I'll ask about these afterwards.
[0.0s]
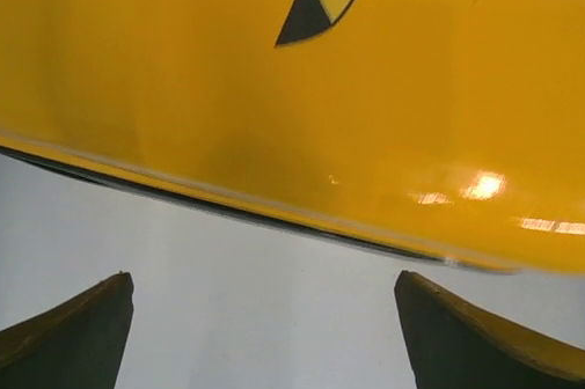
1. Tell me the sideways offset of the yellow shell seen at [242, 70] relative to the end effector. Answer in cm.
left by 0.8 centimeters
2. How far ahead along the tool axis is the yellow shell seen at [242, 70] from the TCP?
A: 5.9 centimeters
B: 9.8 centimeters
A
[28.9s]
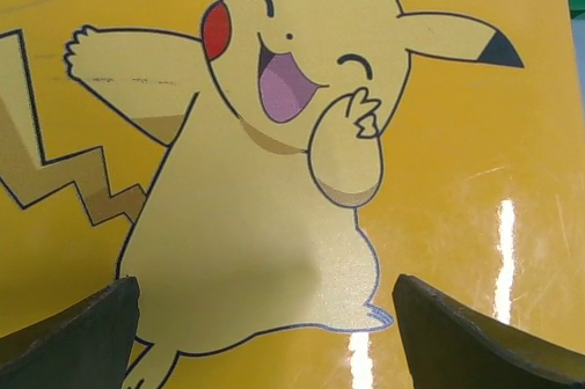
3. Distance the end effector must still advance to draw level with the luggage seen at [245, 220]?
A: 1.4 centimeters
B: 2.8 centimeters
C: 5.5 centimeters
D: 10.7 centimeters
B
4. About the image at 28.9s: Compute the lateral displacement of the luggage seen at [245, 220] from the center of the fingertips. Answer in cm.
left by 0.8 centimeters
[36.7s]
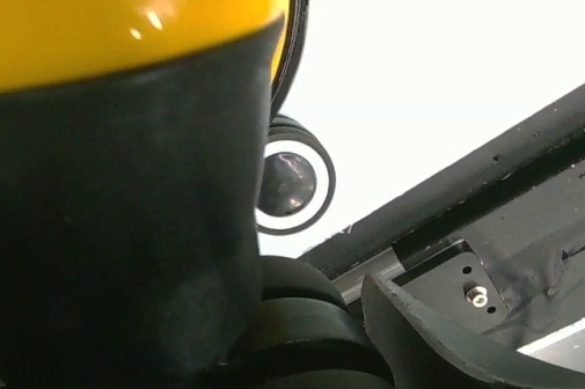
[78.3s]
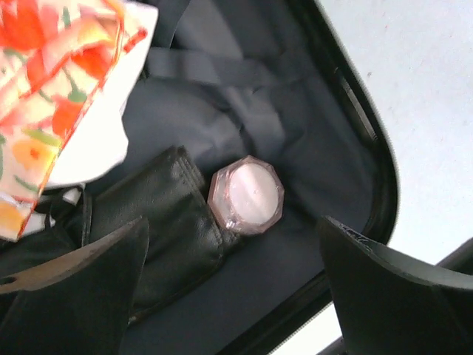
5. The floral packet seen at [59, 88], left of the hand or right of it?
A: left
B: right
A
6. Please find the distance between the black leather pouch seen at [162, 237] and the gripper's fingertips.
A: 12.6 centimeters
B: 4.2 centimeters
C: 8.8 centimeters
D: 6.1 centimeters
A
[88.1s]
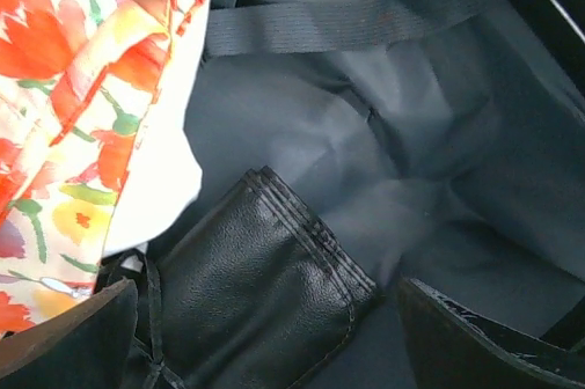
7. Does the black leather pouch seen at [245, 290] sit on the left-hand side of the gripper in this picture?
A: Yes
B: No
A
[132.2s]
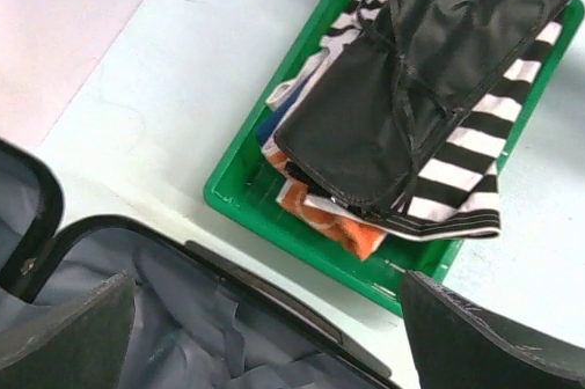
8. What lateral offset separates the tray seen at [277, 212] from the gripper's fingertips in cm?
right by 0.8 centimeters
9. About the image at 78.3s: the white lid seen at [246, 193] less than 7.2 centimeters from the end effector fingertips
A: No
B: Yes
A
